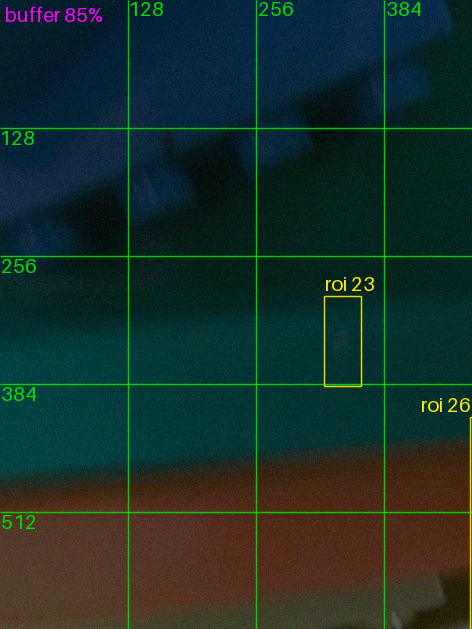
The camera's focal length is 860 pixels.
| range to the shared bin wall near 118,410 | 6.2 cm. |
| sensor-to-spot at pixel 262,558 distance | 6.5 cm. |
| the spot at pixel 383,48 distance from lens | 10.3 cm. |
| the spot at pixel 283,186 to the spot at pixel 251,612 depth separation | 2.5 cm. |
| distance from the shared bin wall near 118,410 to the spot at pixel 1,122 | 5.5 cm. |
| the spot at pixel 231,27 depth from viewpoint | 10.3 cm. |
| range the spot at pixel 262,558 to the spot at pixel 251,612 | 4.7 cm. |
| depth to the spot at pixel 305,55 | 10.3 cm. |
